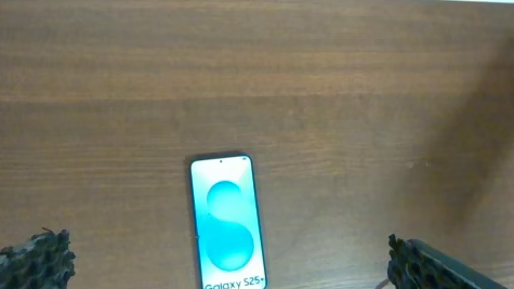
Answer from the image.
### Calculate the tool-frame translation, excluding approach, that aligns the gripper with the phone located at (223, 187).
left 1.7 centimeters / down 17.0 centimeters

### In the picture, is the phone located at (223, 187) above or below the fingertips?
above

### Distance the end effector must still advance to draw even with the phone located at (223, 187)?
27.0 centimeters

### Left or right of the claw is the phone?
left

